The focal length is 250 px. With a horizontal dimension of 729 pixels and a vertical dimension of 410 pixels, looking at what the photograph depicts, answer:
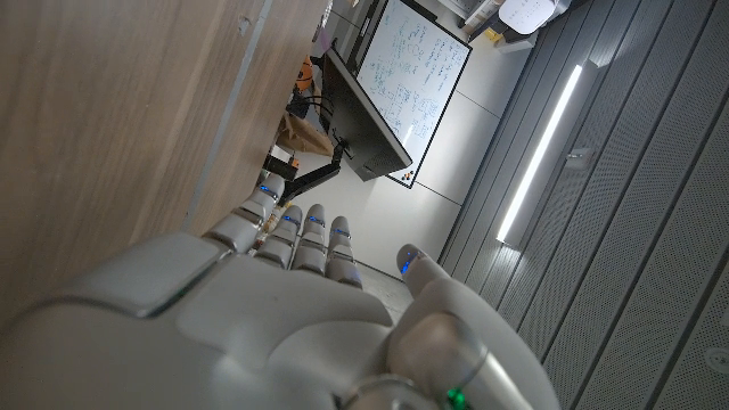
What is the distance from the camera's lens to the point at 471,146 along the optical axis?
8.135 ft

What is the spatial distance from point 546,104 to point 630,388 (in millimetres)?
1811

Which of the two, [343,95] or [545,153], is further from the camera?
[545,153]

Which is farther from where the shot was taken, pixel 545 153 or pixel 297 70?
pixel 545 153

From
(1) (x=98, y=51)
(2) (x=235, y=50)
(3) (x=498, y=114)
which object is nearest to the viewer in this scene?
(1) (x=98, y=51)

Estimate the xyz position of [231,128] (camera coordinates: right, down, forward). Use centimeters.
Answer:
(-15.3, -9.2, 30.3)

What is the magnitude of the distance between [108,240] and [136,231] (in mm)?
26

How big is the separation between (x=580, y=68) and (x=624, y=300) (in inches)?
55.11

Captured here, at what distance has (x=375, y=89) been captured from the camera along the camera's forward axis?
2032mm

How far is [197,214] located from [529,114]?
2.592 meters

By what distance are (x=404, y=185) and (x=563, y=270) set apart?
1189 mm

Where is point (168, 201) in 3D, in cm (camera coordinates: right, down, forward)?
(-17.6, -0.9, 23.1)

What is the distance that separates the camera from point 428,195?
2474 millimetres

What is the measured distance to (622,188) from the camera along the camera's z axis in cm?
131.5

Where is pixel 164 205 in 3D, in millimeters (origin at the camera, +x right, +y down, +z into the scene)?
(-177, -5, 229)

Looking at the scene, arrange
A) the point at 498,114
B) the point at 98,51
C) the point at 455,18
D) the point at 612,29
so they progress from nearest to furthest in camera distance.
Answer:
the point at 98,51 → the point at 612,29 → the point at 455,18 → the point at 498,114

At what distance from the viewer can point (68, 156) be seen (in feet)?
0.414

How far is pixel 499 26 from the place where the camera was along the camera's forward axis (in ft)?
7.117

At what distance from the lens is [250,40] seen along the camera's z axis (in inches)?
10.25

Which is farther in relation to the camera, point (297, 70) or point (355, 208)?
point (355, 208)

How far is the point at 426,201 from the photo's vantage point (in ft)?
8.132

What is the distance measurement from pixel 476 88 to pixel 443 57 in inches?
21.83

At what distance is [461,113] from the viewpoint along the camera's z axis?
242.6 cm
